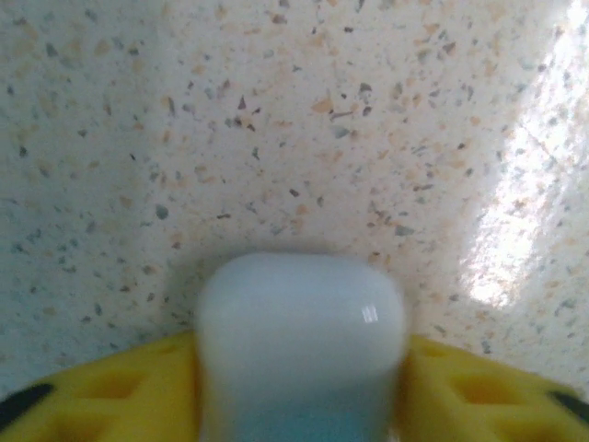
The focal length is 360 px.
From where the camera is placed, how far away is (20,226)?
3.38 inches

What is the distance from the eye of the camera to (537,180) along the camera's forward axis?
8.2 cm

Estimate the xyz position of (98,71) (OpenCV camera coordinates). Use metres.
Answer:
(-0.042, -0.032, 0.076)

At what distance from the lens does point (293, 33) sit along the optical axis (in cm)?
7.4

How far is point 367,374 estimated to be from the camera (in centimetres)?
6.8

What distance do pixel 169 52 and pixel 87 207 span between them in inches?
1.60

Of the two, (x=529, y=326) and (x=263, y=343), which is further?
(x=529, y=326)

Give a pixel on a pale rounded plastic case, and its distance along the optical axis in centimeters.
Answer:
[301, 332], 6.6 centimeters

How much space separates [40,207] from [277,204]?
57 millimetres

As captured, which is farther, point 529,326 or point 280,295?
point 529,326

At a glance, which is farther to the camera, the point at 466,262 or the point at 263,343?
the point at 466,262

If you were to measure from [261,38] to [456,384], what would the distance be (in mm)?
78

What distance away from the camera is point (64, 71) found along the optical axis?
0.076 metres

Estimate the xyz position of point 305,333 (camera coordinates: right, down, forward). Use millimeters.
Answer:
(2, 21, 66)

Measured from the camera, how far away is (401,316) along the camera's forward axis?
0.072 meters

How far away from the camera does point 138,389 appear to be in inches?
2.42

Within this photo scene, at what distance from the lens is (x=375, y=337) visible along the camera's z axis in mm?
68

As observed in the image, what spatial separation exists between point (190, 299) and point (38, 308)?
0.040 m
